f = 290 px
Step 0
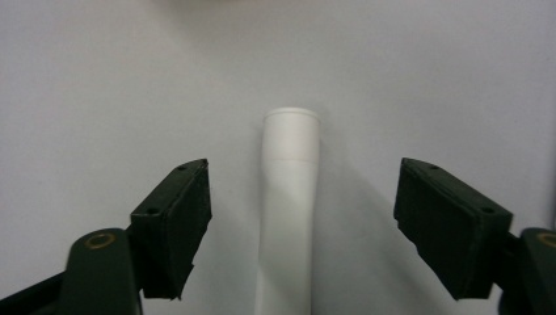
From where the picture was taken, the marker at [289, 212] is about 0.12 meters away.
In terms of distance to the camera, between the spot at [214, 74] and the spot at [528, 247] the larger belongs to the spot at [214, 74].
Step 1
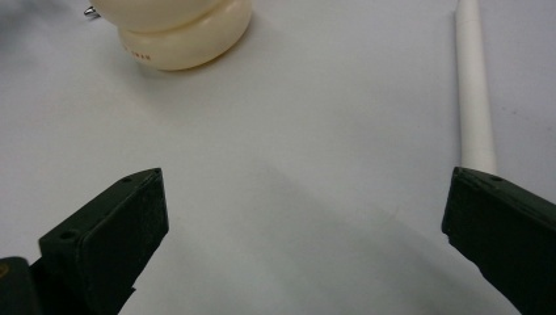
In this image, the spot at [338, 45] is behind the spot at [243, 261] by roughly 0.06 meters.
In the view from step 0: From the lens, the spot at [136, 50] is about 0.15 meters away.
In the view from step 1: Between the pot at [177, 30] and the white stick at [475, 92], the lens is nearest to the white stick.
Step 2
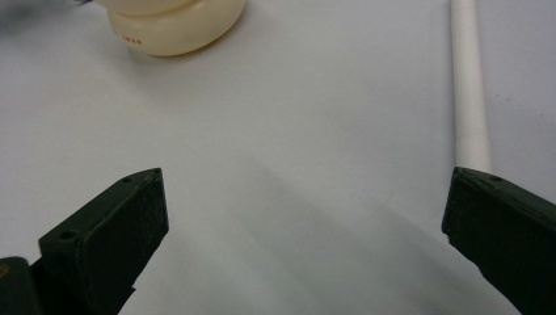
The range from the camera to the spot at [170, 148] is 0.16 meters.
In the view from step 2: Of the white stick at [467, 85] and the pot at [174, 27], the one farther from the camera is the pot.
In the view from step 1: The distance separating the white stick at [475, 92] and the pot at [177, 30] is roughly 0.17 meters.
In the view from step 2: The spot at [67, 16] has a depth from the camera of 0.27 meters.
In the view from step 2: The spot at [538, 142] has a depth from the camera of 0.13 meters.
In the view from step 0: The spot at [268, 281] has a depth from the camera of 0.12 meters.
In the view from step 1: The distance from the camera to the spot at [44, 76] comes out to 0.25 meters.
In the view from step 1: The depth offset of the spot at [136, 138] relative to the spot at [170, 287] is 0.05 meters.
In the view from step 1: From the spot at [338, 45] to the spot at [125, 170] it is 0.16 meters.
